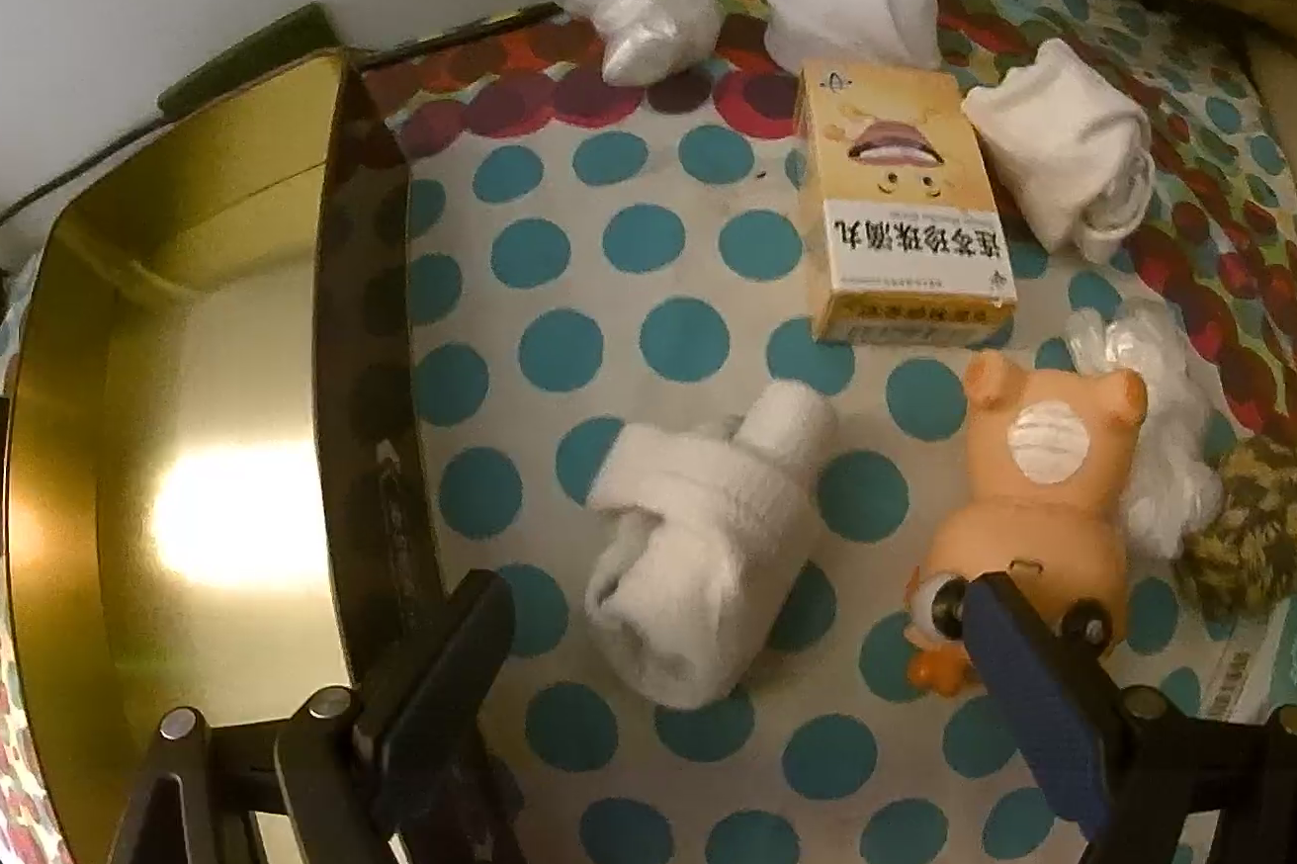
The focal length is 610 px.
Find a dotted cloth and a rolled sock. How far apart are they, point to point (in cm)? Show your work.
Dotted cloth: at (647, 825), depth ~ 12.4 cm
Rolled sock: at (706, 539), depth ~ 11.1 cm
Difference in the image plane ~ 8.3 cm
Depth difference = 12.4 - 11.1 = 1.3 cm
Total distance = sqrt(difference in the image plane**2 + depth difference**2) = sqrt(8.3**2 + 1.3**2) = 8.4 cm
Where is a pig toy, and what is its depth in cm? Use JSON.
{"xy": [1033, 500], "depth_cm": 12.0}
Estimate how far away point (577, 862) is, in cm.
11.9
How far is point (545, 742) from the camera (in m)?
0.13
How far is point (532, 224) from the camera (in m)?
0.17
